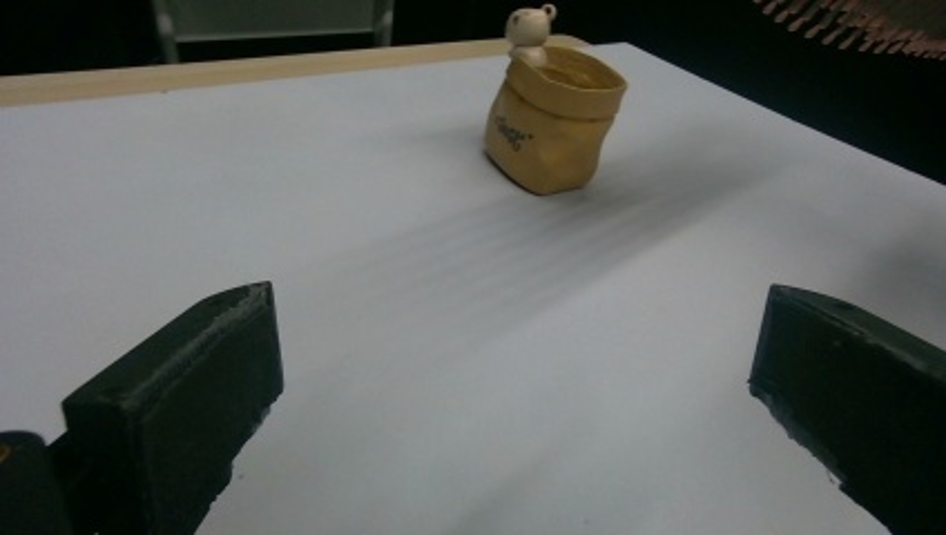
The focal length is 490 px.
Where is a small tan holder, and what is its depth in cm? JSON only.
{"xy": [556, 105], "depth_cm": 29.0}
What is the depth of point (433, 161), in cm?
34.2
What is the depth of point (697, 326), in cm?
26.7
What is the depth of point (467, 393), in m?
0.205
